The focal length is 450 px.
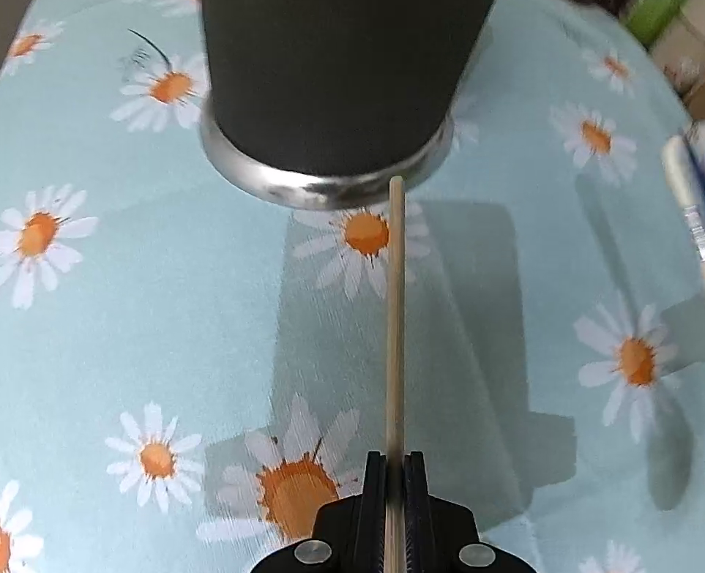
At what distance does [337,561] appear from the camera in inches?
2.82

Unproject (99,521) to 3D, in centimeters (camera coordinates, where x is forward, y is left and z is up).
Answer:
(12.8, 9.4, -7.9)

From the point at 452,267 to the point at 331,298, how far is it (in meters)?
0.051

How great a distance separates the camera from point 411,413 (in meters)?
0.155

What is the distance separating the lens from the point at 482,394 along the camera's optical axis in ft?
0.527

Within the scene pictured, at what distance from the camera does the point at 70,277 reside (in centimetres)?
16.2

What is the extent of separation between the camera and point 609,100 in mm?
245

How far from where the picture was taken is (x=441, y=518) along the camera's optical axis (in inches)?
3.34

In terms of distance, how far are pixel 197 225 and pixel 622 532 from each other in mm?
217

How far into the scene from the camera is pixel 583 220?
0.200 m

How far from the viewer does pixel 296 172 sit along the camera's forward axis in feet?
0.582

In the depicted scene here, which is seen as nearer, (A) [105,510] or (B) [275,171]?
(A) [105,510]

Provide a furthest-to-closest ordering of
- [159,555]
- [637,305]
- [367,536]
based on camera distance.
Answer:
[637,305], [159,555], [367,536]

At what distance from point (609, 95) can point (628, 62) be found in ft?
0.220

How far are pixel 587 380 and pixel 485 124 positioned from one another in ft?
0.444

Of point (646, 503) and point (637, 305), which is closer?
point (646, 503)

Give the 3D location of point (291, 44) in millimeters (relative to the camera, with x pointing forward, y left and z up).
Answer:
(120, 19, 72)

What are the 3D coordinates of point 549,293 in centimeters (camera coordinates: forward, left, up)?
(18.1, -8.4, -0.1)

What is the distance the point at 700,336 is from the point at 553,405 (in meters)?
0.106

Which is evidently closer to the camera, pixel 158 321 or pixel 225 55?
pixel 225 55

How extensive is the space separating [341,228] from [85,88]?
175mm

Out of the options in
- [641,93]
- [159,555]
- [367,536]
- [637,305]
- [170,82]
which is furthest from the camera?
[641,93]

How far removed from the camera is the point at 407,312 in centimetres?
17.0
